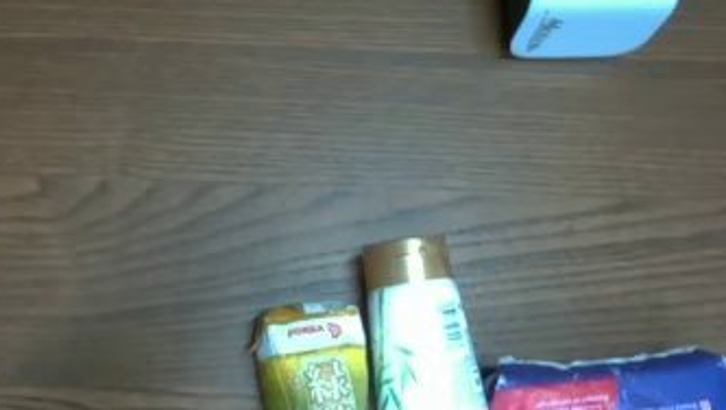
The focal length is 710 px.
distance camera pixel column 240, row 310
0.41 meters
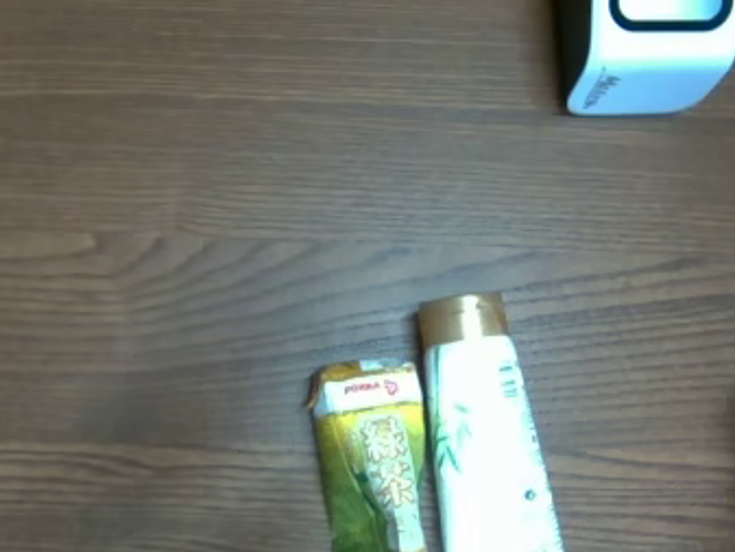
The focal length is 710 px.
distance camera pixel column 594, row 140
0.46 meters
